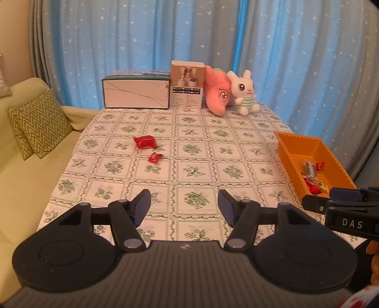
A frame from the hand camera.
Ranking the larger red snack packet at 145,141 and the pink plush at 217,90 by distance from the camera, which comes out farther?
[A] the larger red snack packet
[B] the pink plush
B
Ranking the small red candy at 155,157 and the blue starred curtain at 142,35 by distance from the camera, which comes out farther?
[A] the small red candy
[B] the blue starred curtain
B
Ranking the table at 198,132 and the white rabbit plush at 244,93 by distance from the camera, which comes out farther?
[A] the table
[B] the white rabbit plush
B
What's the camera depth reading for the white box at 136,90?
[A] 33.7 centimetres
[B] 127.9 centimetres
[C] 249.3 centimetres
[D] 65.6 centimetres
D
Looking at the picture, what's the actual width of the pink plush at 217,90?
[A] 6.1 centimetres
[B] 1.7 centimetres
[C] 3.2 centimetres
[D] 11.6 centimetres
D
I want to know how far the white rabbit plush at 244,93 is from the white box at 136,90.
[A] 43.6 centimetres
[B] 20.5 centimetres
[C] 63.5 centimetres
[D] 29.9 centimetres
A
